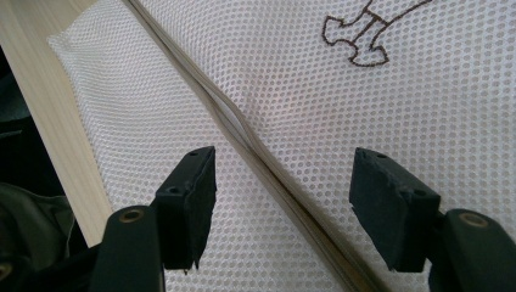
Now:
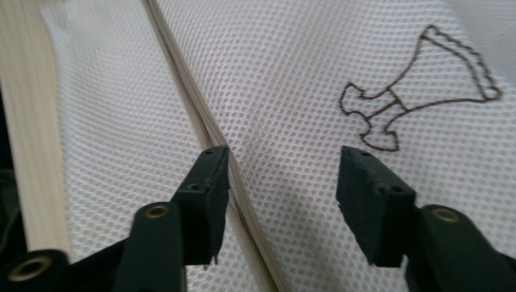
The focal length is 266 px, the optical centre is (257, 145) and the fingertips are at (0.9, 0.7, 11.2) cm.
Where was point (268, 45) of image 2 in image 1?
[243, 4]
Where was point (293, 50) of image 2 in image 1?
[267, 2]
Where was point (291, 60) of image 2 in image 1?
[268, 11]
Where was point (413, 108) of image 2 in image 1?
[392, 20]
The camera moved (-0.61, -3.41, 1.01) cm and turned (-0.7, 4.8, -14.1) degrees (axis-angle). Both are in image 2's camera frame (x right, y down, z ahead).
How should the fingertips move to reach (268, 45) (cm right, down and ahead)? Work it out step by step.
Same point in image 1: (243, 4)
Lens distortion: small
Corrected for the turn = (243, 4) rotated by (0.7, -4.8, 14.1) degrees = (256, -2)
Parallax in y = -2 - 45 = -47 px
Pixels from centre = -2 - 145 = -147 px
Depth = (focal length * move down - pixels from centre * move ahead) / parallax = (266 * (-3.41) - (-147) * 1.01) / (-47) = (-907.06 - (-148.47)) / (-47) = -758.59 / (-47) = 16.1 cm
Right of the camera = (x - centre x) * depth / focal length = (268 - 257) * 16.1 / 266 = 0.7 cm
Down from the camera = (y - centre y) * depth / focal length = (45 - 145) * 16.1 / 266 = -6.1 cm
From the fingertips = (right, down, depth) - fingertips = (0.7, -6.1, 16.1) - (0.9, 0.7, 11.2) = (-0.2, -6.8, 4.9) cm
If I closed now, would that point be between the fingertips? no
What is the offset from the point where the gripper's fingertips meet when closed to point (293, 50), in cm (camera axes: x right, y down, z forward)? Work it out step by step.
Same point in image 1: (267, 2)
Lens distortion: small
Corrected for the turn = (267, 2) rotated by (0.7, -4.8, 14.1) degrees = (280, 3)
Parallax in y = 3 - 50 = -47 px
Pixels from centre = 3 - 145 = -142 px
Depth = (focal length * move down - pixels from centre * move ahead) / parallax = (266 * (-3.41) - (-142) * 1.01) / (-47) = (-907.06 - (-143.42)) / (-47) = -763.64 / (-47) = 16.2 cm
Right of the camera = (x - centre x) * depth / focal length = (293 - 257) * 16.2 / 266 = 2.2 cm
Down from the camera = (y - centre y) * depth / focal length = (50 - 145) * 16.2 / 266 = -5.8 cm
From the fingertips = (right, down, depth) - fingertips = (2.2, -5.8, 16.2) - (0.9, 0.7, 11.2) = (1.3, -6.5, 5.0) cm
If I closed now, would that point be between the fingertips? no
